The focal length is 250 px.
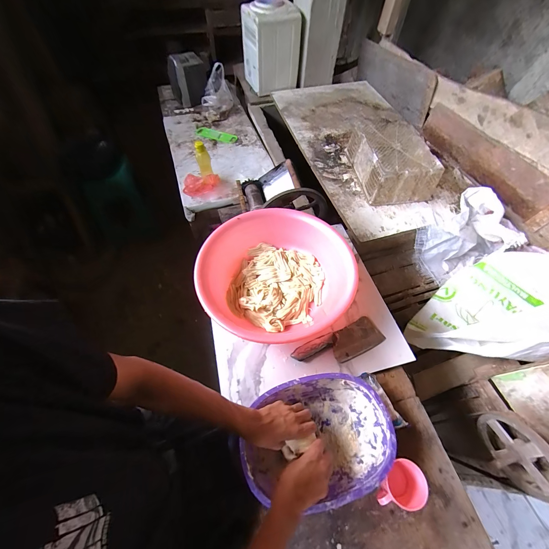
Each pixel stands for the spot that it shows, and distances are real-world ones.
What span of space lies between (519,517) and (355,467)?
1.29 m

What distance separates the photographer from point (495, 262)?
1.08 m

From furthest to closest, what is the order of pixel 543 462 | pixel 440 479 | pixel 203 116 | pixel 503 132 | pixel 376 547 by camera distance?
pixel 203 116, pixel 503 132, pixel 543 462, pixel 440 479, pixel 376 547

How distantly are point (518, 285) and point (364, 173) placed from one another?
0.82 m

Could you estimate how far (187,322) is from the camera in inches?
62.25

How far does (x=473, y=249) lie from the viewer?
4.305ft

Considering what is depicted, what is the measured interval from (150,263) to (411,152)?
1.72 m

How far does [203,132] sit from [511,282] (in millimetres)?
1792

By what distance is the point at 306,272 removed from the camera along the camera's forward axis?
0.78m

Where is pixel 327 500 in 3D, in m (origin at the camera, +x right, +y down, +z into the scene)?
(0.096, 0.410, 0.459)

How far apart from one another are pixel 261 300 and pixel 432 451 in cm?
51.7

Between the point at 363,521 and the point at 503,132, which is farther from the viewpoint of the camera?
the point at 503,132

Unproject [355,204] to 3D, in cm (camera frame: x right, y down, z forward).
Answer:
(40.8, -35.2, 127.6)

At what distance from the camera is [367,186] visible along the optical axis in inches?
51.72

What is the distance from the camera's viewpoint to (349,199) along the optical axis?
129.6 cm

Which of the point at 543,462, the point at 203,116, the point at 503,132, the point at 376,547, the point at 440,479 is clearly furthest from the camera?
the point at 203,116

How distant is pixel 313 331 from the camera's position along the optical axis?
56.9cm

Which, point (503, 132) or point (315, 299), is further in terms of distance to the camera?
point (503, 132)

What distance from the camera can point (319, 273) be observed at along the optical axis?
77.1cm

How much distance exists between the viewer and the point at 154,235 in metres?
1.79

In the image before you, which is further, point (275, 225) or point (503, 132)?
point (503, 132)

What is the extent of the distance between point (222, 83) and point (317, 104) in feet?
2.13

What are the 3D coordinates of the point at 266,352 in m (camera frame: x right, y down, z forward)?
(-0.021, 0.202, 0.653)
